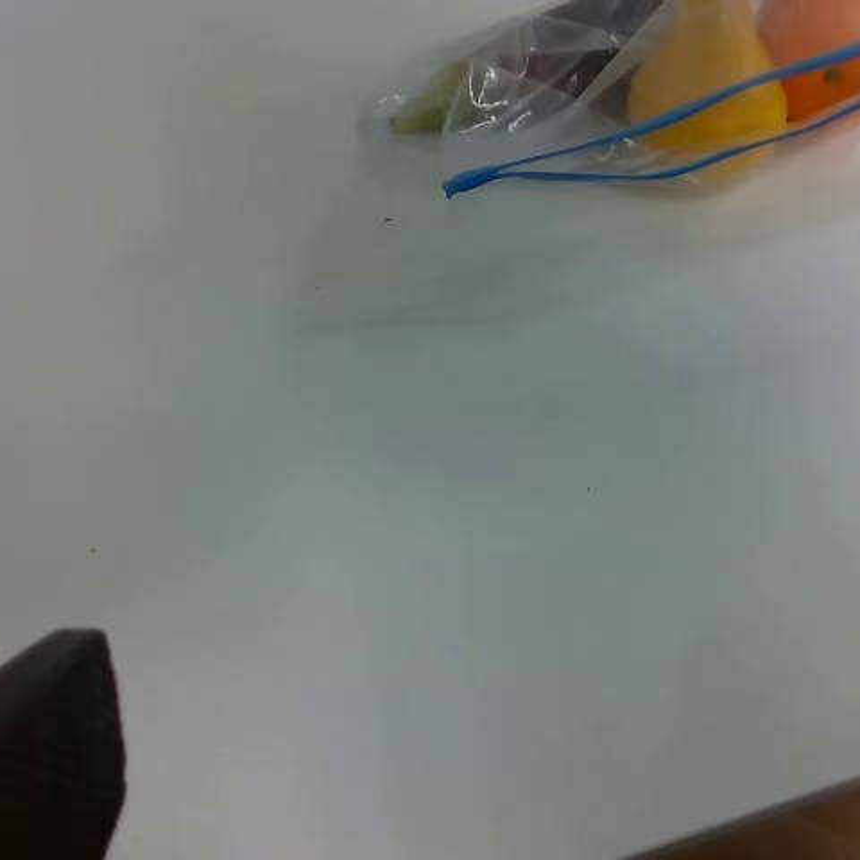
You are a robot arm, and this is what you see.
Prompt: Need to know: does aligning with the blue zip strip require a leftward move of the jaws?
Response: Yep

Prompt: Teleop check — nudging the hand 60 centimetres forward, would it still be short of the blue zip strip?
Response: Nope

